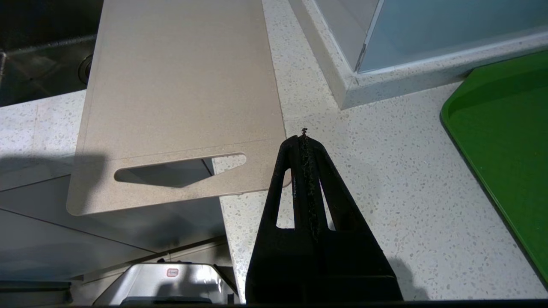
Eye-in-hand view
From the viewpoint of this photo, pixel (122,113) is 0.35 metres away.
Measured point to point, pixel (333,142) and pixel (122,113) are 0.27 metres apart.
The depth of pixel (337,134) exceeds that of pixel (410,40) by 0.05 metres.
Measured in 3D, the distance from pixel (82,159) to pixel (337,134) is 0.30 metres.
